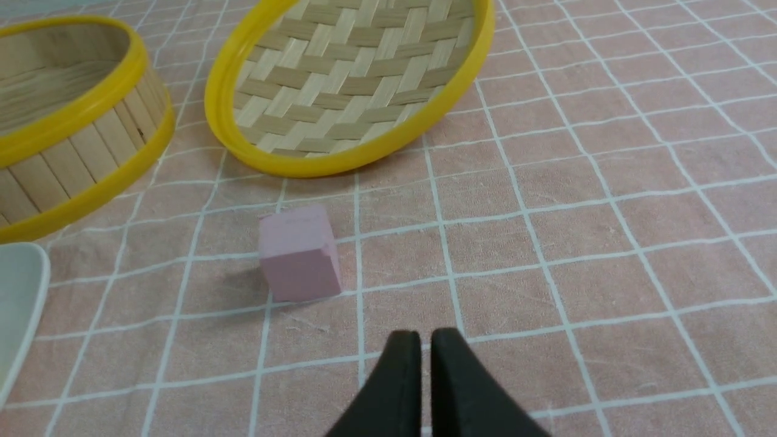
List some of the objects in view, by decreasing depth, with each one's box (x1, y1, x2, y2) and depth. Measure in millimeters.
1. yellow rimmed woven lid: [205, 0, 494, 177]; 424 mm
2. yellow rimmed bamboo basket: [0, 16, 175, 243]; 346 mm
3. white bowl: [0, 243, 50, 408]; 301 mm
4. pink cube: [259, 205, 341, 302]; 262 mm

